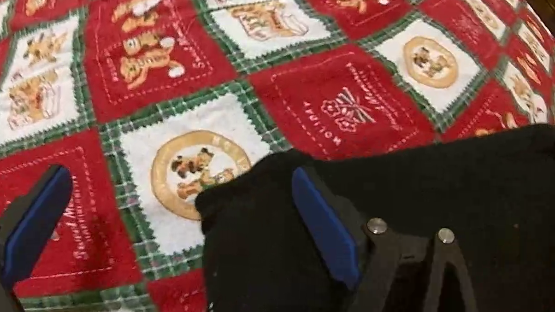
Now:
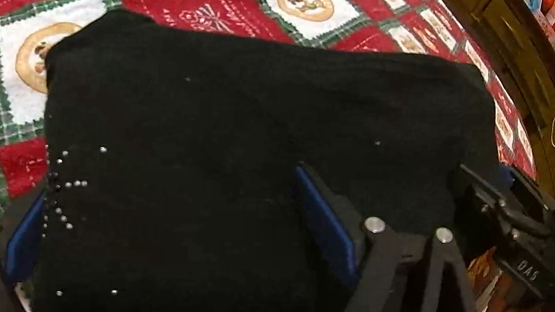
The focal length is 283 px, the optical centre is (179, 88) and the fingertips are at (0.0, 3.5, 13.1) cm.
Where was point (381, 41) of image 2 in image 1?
[499, 97]
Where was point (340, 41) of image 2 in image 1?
[467, 108]
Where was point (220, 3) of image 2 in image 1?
[357, 83]
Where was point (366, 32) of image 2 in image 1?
[487, 90]
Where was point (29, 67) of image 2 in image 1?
[169, 190]
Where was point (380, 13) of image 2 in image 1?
[493, 56]
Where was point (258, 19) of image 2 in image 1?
[393, 96]
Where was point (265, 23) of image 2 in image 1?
[401, 101]
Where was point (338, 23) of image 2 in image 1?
[463, 85]
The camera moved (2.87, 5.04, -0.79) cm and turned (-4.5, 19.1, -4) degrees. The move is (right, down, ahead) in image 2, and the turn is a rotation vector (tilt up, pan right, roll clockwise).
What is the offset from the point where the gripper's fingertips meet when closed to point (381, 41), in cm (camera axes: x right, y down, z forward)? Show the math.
Match in image 1: (499, 97)
Lens distortion: too large to triangulate
Depth ≈ 18.6 cm
Right of the camera ≈ 16.6 cm
Down from the camera ≈ -3.9 cm
From the fingertips = (right, down, depth) - fingertips = (16.6, -3.9, 18.6) - (0.0, 3.5, 13.1) = (16.6, -7.4, 5.5) cm
Between the fingers? no
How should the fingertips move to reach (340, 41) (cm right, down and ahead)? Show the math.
Match in image 1: (467, 108)
Lens distortion: too large to triangulate
Depth ≈ 18.6 cm
Right of the camera ≈ 12.1 cm
Down from the camera ≈ -3.5 cm
From the fingertips = (right, down, depth) - fingertips = (12.1, -3.5, 18.6) - (0.0, 3.5, 13.1) = (12.1, -7.0, 5.5) cm
Between the fingers? no
